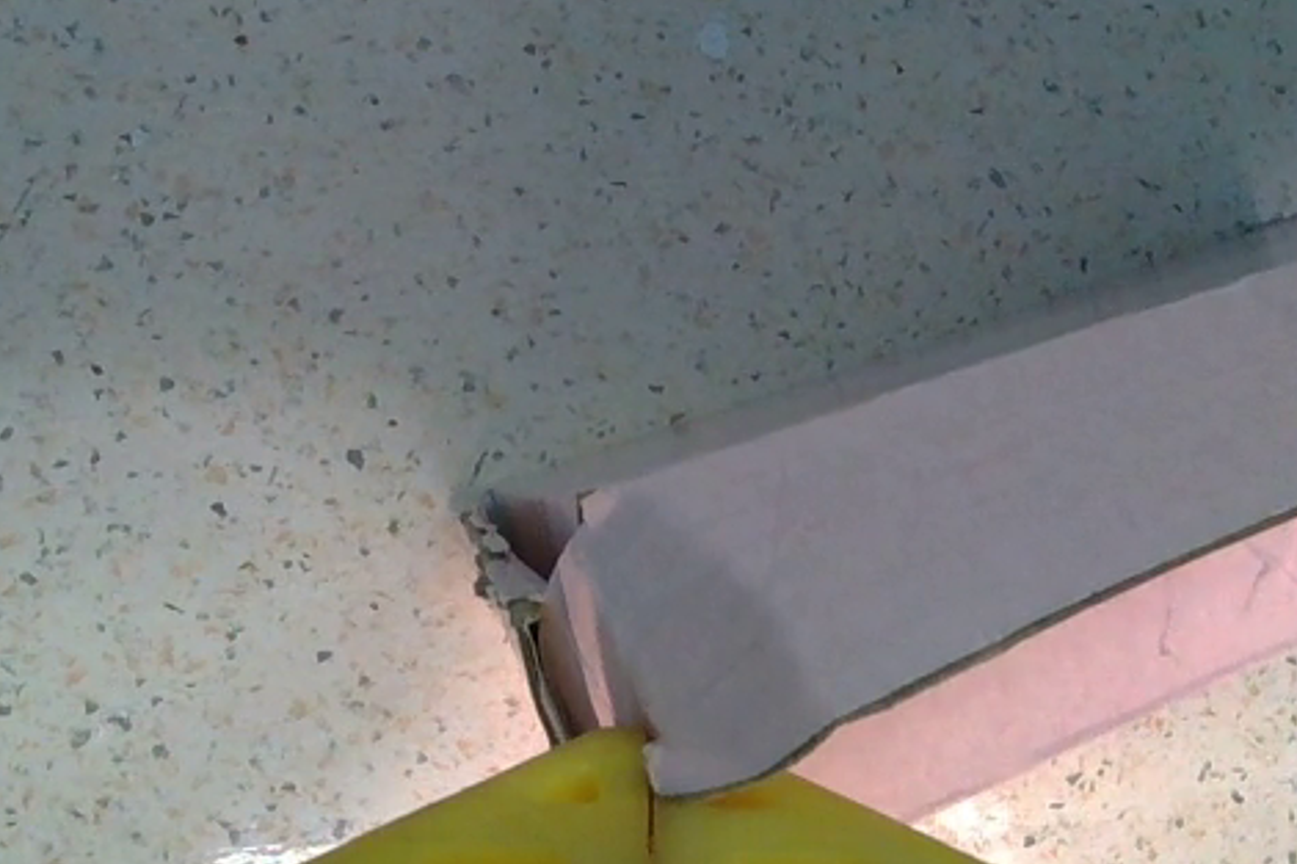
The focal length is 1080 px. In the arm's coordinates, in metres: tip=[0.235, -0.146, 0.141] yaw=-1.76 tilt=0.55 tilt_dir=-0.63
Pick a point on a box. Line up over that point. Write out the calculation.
Box: at (892, 583)
Where the gripper would land: (492, 584)
Gap right in the image ~ 0.015 m
Gap up in the image ~ 0.020 m
Image right, in the arm's axes = (cos(yaw), sin(yaw)) = (cos(-1.76), sin(-1.76)) = (-0.188, -0.982)
Image up, in the arm's axes = (-sin(yaw), cos(yaw)) = (0.982, -0.188)
Move = gap right * image right + gap up * image up = 0.015 * (-0.188, -0.982) + 0.020 * (0.982, -0.188) = (0.017, -0.018) m
Target = tip + move = (0.235, -0.146) + (0.017, -0.018) = (0.252, -0.164) m
Distance to move = sqrt(0.017**2 + (-0.018)**2) = 0.025 m
Lined up before the move (within 0.02 m)? 0.025 >= 0.02, so no
